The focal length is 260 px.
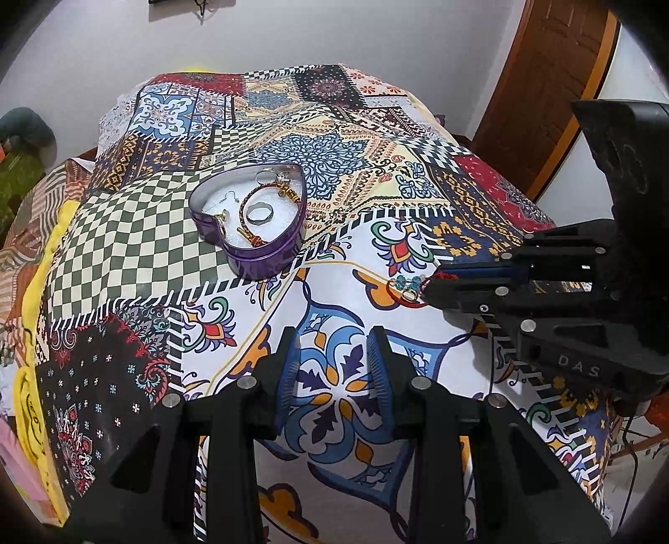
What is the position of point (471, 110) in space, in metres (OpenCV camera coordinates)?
(1.129, -1.321, 1.621)

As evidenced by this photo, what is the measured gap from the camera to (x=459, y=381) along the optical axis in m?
0.113

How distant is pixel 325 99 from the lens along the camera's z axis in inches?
21.07

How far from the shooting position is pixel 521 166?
4.542 feet

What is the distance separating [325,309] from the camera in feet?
0.474

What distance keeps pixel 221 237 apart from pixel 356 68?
1.500m

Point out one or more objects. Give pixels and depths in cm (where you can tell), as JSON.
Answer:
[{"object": "wooden door", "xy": [544, 84]}, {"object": "purple heart-shaped tin", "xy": [268, 257], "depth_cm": 17.1}, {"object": "silver ring", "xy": [259, 212]}, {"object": "gold clasp", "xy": [409, 294], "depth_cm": 15.0}, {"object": "patchwork-print cloth", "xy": [376, 175], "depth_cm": 23.0}, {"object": "braided red-gold bracelet", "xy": [250, 239]}]

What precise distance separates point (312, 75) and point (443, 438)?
78.6cm

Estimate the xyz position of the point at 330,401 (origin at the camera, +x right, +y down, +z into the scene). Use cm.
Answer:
(-0.3, 6.2, 10.9)

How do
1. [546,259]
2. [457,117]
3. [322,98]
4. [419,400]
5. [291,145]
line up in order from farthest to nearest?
[457,117], [322,98], [291,145], [546,259], [419,400]

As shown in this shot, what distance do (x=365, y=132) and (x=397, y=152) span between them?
6.8 centimetres

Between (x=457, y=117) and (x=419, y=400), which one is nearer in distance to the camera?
(x=419, y=400)

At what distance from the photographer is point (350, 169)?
0.243m

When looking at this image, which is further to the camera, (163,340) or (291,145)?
(291,145)

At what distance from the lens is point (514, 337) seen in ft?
0.284

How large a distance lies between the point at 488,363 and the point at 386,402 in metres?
0.081

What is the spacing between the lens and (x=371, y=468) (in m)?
0.086

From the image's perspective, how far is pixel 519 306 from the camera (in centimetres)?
9.2
